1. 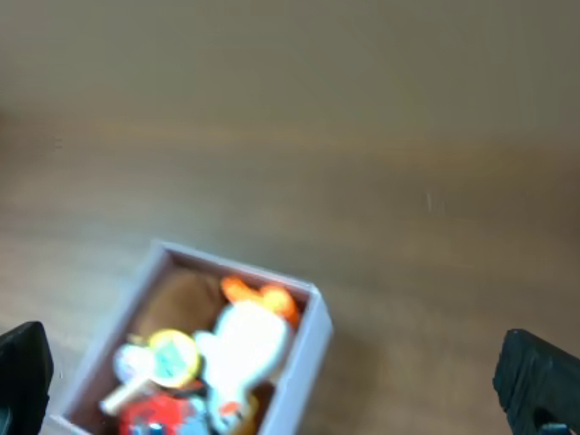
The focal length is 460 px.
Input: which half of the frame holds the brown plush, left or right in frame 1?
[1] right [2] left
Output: 2
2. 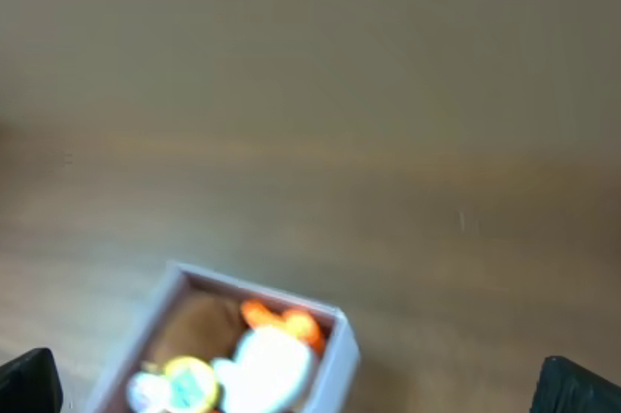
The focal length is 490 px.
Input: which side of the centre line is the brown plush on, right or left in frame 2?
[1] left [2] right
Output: 1
